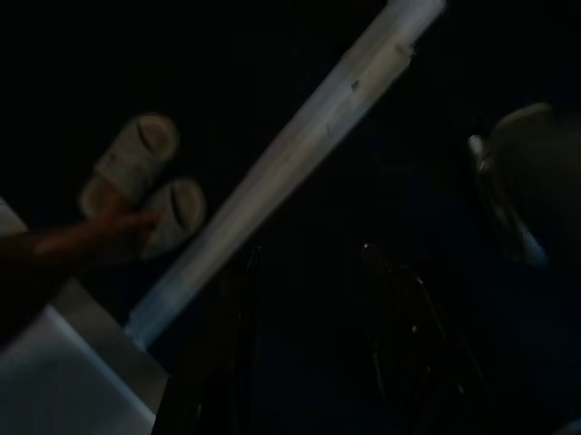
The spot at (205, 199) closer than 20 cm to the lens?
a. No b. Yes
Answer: a.
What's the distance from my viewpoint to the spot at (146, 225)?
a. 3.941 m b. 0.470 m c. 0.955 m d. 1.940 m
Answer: b.
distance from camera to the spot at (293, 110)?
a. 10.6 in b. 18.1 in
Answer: b.
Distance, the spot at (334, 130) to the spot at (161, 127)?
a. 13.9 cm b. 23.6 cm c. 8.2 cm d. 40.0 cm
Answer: b.
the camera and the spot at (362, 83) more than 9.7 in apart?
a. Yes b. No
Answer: a.
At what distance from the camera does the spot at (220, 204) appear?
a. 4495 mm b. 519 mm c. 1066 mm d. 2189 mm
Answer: b.
